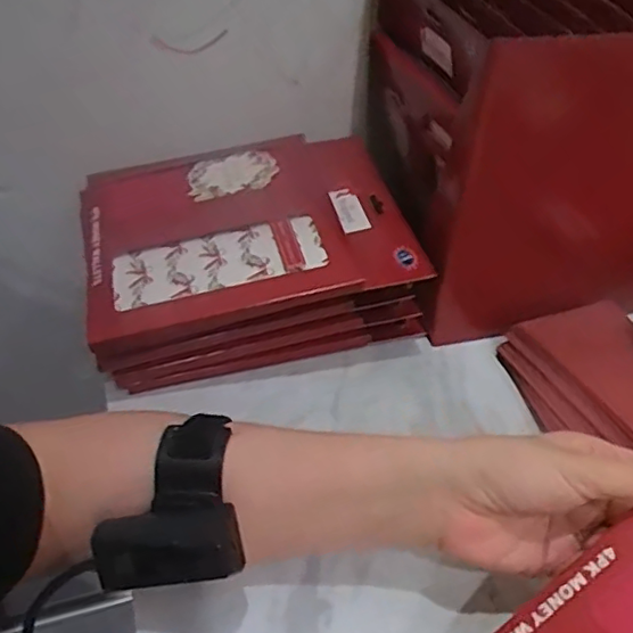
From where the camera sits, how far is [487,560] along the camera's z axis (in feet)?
1.083

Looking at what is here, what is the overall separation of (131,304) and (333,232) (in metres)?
0.159

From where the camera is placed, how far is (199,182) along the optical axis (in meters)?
0.529

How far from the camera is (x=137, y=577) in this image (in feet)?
1.056

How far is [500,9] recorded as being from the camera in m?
0.528

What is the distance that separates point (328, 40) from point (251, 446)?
0.387m

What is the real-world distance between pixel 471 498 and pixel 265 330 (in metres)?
0.207

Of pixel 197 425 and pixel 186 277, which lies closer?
pixel 197 425

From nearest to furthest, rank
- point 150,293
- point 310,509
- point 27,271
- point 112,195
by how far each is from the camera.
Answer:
point 310,509
point 150,293
point 112,195
point 27,271

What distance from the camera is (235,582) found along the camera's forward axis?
378 millimetres

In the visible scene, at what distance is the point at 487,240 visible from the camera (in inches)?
20.65

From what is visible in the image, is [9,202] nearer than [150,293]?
No

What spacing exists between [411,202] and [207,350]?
191mm

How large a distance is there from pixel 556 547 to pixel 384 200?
0.290m

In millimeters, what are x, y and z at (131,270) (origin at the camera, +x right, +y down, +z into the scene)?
(-128, -32, 467)

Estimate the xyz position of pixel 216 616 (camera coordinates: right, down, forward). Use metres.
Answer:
(-0.054, 0.162, 0.364)

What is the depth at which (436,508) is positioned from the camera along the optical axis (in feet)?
1.097

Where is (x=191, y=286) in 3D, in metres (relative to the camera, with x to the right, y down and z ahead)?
(-0.084, -0.020, 0.452)

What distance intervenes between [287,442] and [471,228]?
0.763 ft

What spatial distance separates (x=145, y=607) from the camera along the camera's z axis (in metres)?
0.361

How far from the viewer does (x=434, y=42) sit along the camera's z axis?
0.505 metres

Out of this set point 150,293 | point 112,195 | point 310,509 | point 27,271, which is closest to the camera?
point 310,509

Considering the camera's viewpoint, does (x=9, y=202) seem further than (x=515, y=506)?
Yes
